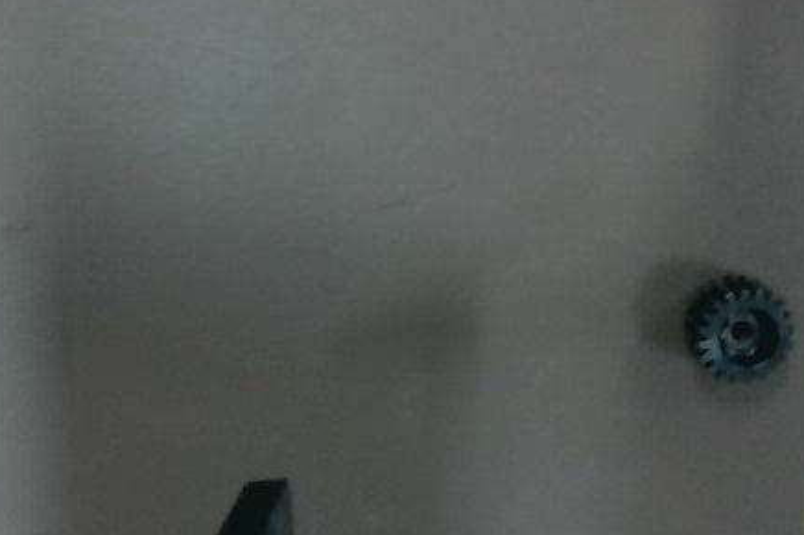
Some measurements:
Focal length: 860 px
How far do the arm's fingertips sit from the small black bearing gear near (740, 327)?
60 millimeters.
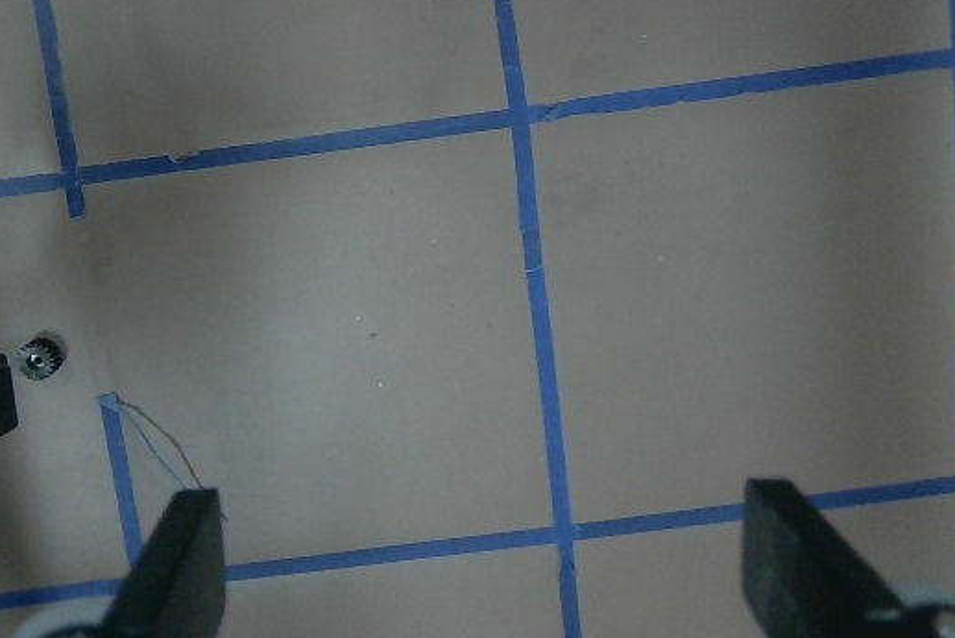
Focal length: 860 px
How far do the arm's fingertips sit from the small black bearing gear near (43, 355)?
382 millimeters.
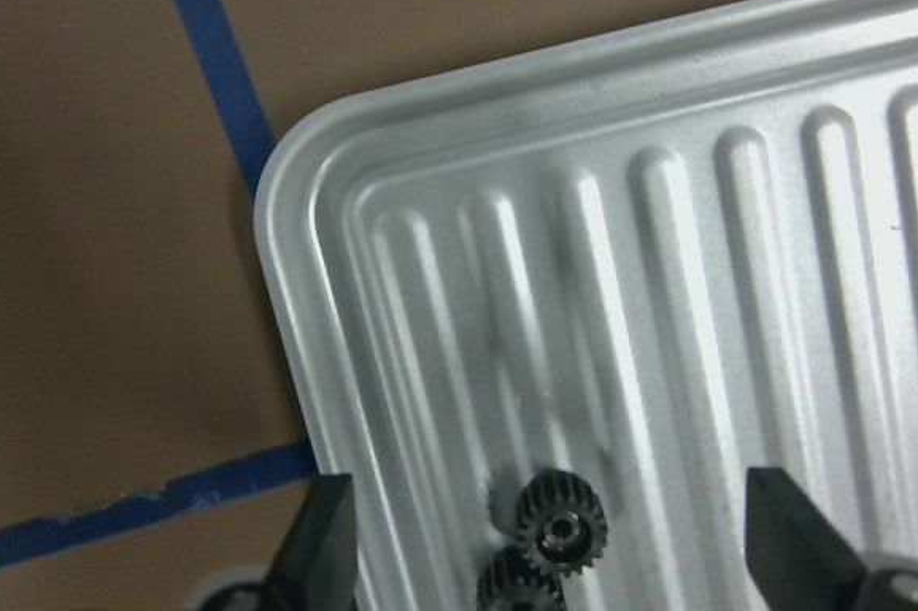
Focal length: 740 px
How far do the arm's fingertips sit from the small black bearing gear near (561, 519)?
20 millimeters.
